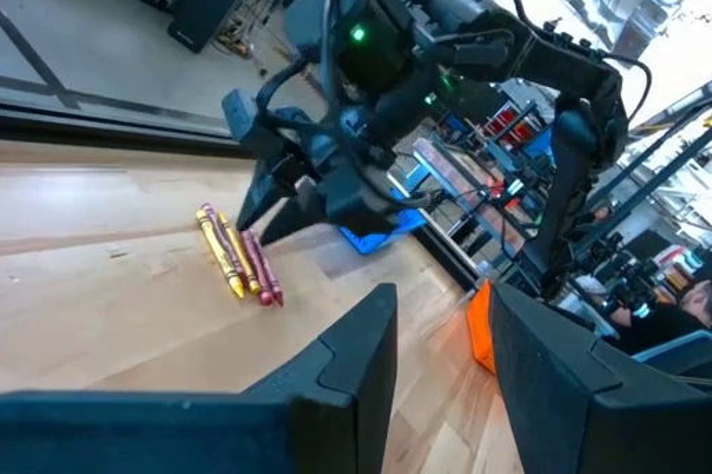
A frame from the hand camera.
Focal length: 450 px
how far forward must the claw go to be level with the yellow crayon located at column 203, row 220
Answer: 26.4 cm
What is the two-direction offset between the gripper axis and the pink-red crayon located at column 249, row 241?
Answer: 15.5 cm left, then 9.3 cm down
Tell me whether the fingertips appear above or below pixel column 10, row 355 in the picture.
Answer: Above
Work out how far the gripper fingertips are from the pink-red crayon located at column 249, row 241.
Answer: 33.3 cm
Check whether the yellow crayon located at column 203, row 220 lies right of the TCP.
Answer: No
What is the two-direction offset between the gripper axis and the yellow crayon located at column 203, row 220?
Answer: 18.6 cm left, then 6.8 cm down
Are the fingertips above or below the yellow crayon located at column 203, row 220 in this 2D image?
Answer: Below
